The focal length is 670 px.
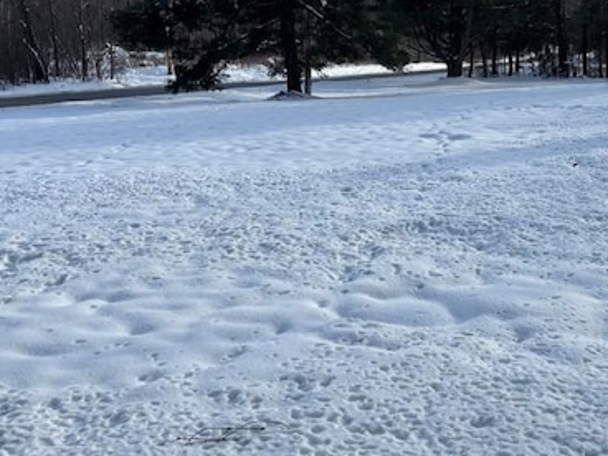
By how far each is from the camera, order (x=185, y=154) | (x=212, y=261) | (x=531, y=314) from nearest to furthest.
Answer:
1. (x=531, y=314)
2. (x=212, y=261)
3. (x=185, y=154)

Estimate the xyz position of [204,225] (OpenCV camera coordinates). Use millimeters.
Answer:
(-762, -27, 5337)

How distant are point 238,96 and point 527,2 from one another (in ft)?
44.5

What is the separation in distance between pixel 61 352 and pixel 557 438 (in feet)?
7.69

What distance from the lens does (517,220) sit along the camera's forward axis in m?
5.00

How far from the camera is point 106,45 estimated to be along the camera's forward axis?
3559 centimetres

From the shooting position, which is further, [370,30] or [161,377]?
[370,30]

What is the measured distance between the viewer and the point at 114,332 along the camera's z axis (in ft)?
12.0

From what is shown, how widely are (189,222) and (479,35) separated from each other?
2543 cm

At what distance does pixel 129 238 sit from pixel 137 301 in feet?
3.94

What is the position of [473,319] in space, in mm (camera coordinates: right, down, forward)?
(890, 480, 3488)

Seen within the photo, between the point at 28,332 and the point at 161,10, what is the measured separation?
572 inches

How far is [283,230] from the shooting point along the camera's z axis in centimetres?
511

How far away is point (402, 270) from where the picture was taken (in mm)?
4222

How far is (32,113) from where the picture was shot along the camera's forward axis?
52.9ft

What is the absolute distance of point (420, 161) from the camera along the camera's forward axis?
731 cm

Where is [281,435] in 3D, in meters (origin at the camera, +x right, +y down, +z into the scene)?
(-0.08, 0.78, 2.64)

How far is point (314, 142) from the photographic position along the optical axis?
890 centimetres

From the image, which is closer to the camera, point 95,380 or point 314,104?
point 95,380

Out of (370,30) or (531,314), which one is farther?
(370,30)

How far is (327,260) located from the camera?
4.48 metres

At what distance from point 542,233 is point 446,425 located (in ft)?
8.23

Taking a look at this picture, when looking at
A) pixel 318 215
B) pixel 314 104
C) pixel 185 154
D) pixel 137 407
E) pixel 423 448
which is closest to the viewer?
pixel 423 448
